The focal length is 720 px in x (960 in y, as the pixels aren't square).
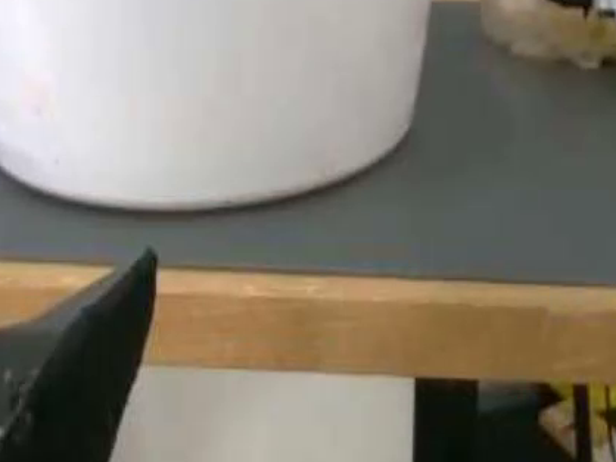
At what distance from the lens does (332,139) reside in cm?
29.1

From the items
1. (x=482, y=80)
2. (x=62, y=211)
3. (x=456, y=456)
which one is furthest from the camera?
(x=456, y=456)

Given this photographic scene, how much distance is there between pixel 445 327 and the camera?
0.241m

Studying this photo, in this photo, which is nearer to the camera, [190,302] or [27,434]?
[27,434]

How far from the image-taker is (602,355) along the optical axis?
0.770 feet

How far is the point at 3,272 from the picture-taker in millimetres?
265

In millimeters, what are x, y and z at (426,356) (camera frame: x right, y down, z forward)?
(41, 33, 246)

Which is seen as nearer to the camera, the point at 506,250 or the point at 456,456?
the point at 506,250

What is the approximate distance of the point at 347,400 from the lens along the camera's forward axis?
43.42 inches

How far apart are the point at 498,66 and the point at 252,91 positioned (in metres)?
0.222

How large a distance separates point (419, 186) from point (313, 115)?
0.054 m

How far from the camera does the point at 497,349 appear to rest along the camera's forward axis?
0.241 metres

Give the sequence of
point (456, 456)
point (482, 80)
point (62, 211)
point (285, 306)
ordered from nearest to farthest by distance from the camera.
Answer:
point (285, 306)
point (62, 211)
point (482, 80)
point (456, 456)

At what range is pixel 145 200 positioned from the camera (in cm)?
28.0

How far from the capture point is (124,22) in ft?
0.816

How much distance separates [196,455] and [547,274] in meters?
0.989

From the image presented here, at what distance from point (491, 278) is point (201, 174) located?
0.111 metres

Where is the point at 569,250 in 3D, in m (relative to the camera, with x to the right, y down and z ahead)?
(0.096, 0.005, 0.255)

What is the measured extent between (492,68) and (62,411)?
38.0 centimetres

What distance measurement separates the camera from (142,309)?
127mm

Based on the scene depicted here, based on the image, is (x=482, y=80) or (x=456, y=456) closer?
(x=482, y=80)

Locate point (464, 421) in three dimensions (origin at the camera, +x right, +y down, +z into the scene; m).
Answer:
(0.305, 0.276, 1.359)
